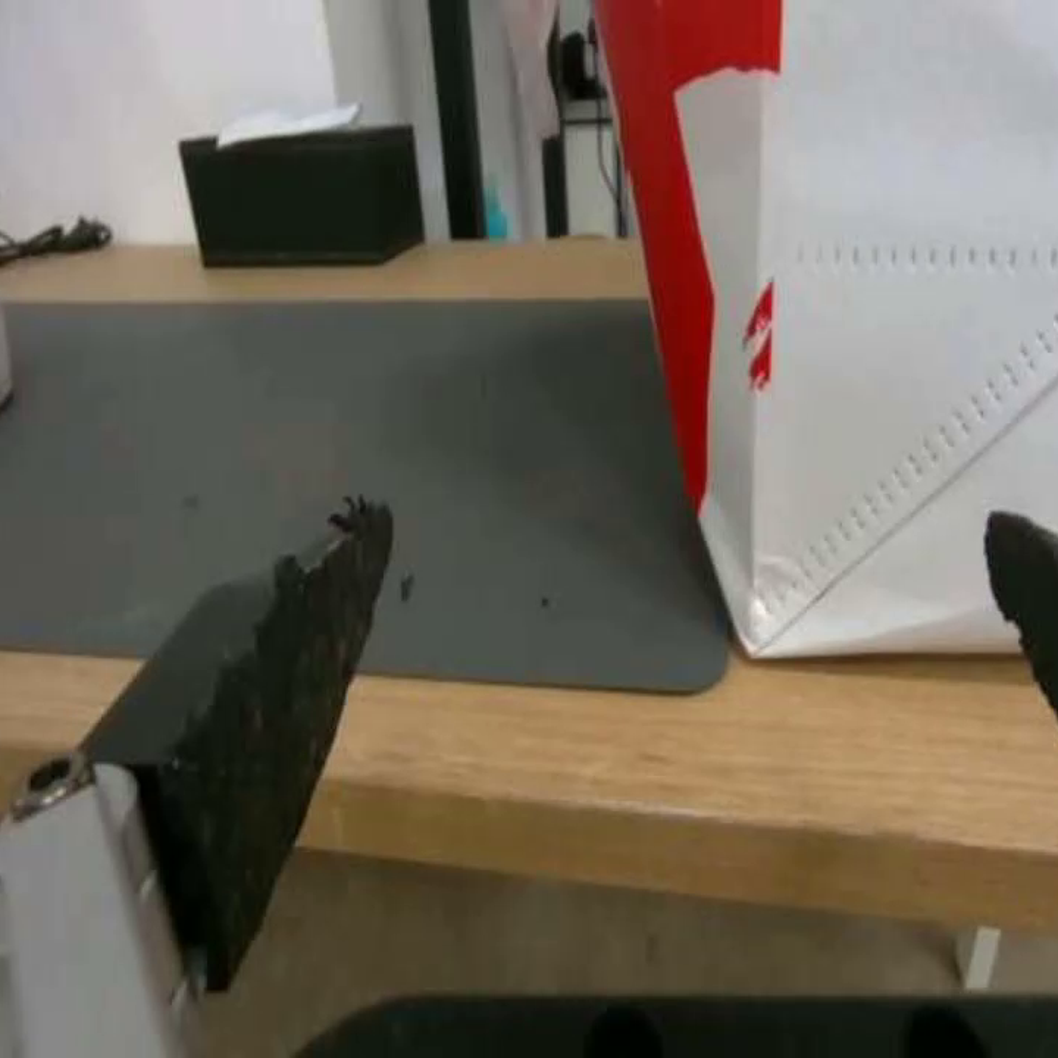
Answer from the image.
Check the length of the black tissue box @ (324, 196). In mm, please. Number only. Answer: 227
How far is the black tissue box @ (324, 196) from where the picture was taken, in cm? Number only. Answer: 71
